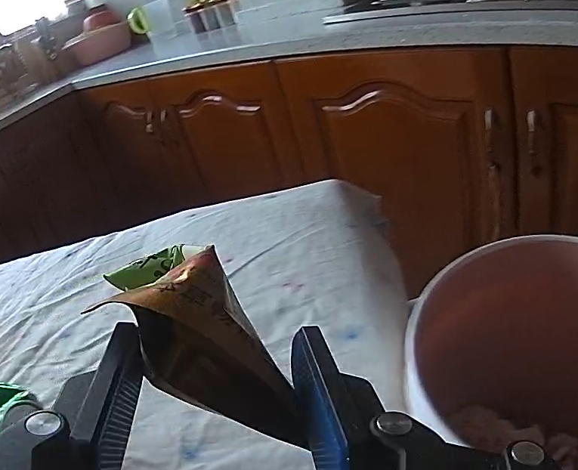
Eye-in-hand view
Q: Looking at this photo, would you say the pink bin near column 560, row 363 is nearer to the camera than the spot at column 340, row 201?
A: yes
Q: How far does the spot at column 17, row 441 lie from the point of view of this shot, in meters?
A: ~0.066 m
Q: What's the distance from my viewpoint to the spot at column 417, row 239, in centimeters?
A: ~91.0 cm
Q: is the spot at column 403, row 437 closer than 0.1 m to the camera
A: yes
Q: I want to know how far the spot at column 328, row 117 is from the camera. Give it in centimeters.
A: ~87.4 cm
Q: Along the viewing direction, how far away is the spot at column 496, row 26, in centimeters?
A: ~56.5 cm
